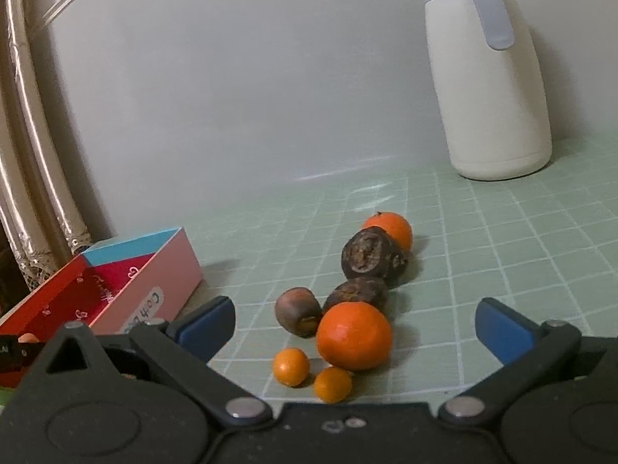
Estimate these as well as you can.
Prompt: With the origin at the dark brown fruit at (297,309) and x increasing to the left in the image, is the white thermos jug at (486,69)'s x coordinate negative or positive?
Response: negative

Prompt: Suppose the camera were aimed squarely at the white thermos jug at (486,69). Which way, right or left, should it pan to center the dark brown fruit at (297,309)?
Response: left

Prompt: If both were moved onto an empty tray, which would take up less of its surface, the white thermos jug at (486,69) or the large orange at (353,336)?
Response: the large orange

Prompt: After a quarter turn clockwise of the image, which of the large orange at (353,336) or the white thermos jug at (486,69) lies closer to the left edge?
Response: the large orange

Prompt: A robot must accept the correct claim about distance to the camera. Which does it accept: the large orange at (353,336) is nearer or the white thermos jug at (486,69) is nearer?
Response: the large orange is nearer

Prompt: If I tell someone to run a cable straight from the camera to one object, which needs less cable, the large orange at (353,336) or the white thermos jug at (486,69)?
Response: the large orange

